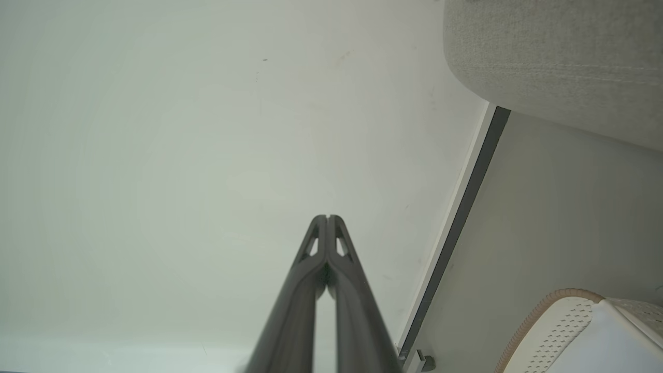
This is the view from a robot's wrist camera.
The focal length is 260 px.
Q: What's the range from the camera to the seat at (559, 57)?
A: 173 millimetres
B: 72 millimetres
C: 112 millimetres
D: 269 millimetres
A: A
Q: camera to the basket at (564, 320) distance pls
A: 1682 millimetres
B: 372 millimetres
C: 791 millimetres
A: B
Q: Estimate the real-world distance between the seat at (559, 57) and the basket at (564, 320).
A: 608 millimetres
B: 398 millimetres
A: B
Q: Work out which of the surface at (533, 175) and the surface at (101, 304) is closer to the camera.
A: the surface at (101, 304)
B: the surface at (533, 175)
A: B
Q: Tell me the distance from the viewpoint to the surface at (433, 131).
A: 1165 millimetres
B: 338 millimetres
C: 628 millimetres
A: C
